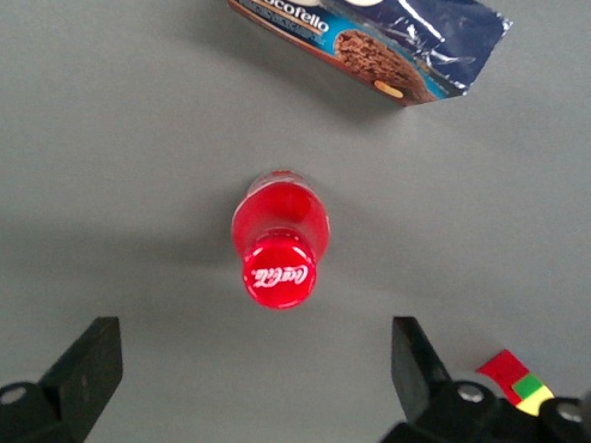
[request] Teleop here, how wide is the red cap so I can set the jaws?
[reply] roughly 0.027 m
